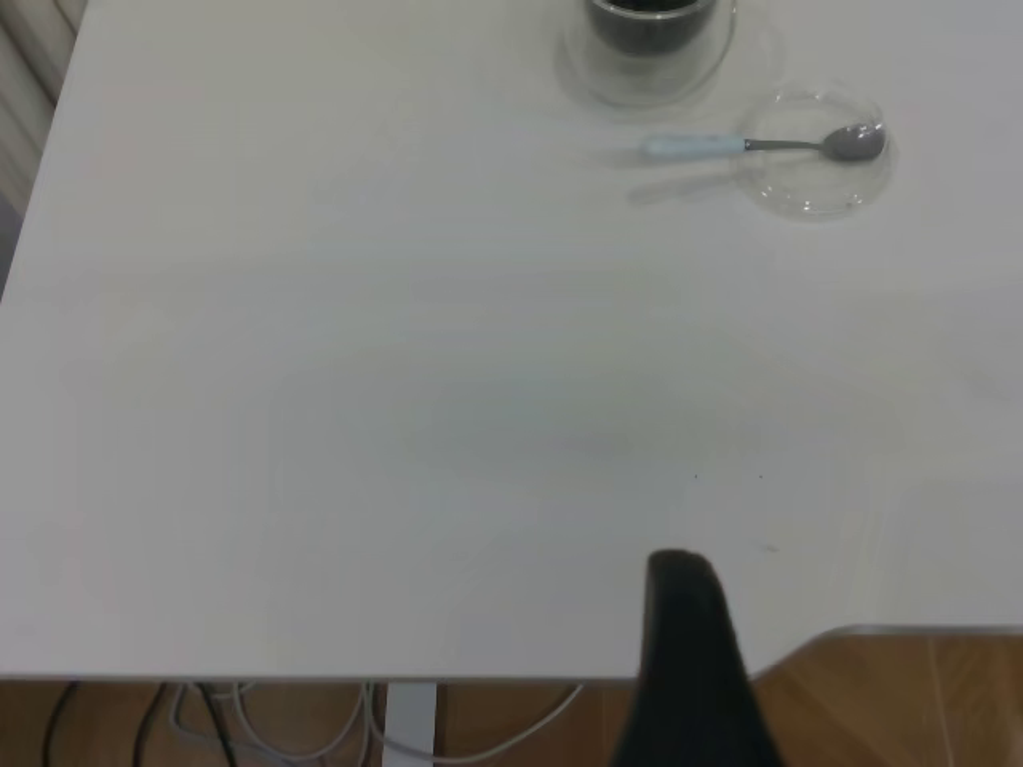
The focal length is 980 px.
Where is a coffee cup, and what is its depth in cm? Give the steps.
Pixel: (649, 34)
Opposite edges: (597, 27), (700, 27)
Span in the image = 700 − 597 = 103 px
True span ≈ 5.7 cm
Distance from the camera = focal length × true span ÷ span in the image = 980 × 5.7 ÷ 103 = 54.2 cm
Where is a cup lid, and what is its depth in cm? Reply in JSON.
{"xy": [816, 160], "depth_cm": 55.9}
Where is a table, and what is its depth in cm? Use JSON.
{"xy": [318, 400], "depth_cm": 51.0}
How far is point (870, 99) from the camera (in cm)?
57.5
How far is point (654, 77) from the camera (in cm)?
59.0
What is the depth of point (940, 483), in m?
0.474
